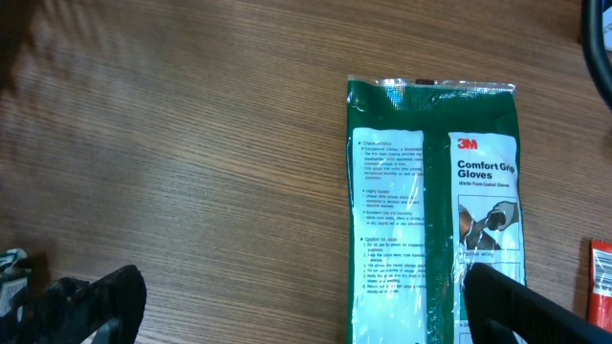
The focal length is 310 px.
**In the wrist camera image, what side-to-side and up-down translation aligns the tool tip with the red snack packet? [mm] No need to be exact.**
right: 216 and down: 118

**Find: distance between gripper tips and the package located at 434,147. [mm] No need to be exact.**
173

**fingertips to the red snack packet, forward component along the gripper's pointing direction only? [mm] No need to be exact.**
92

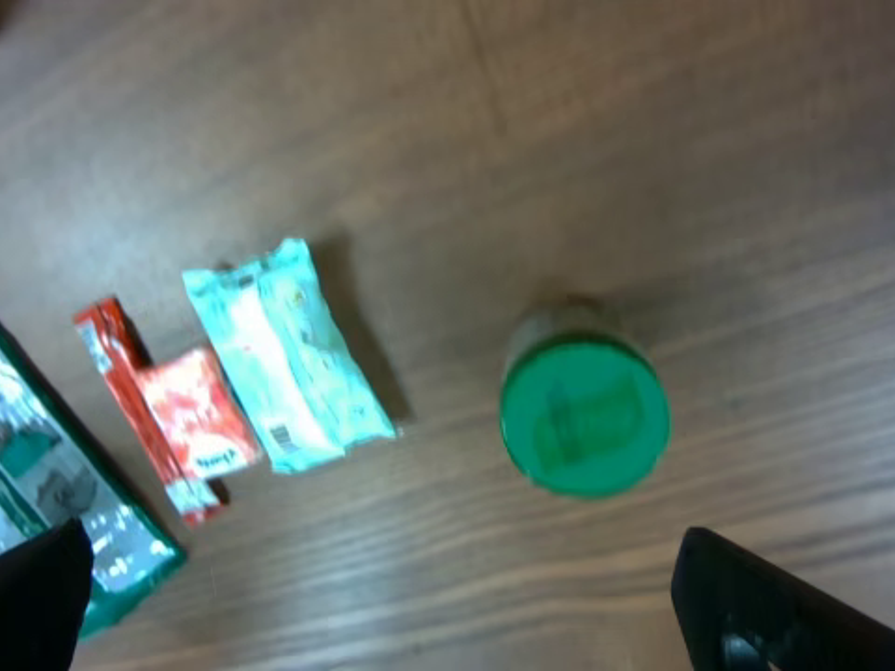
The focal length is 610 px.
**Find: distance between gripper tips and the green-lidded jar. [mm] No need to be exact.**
163

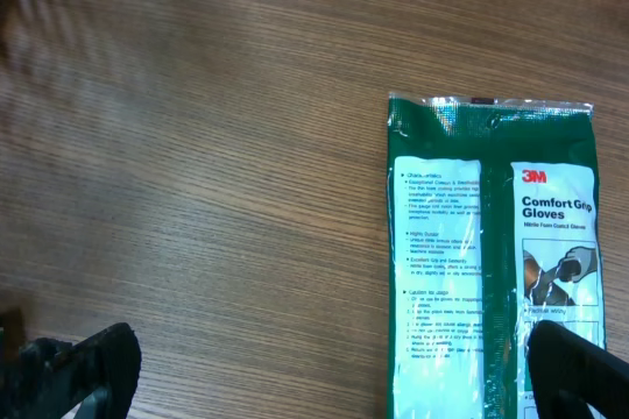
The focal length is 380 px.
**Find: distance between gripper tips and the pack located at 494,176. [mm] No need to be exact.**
178

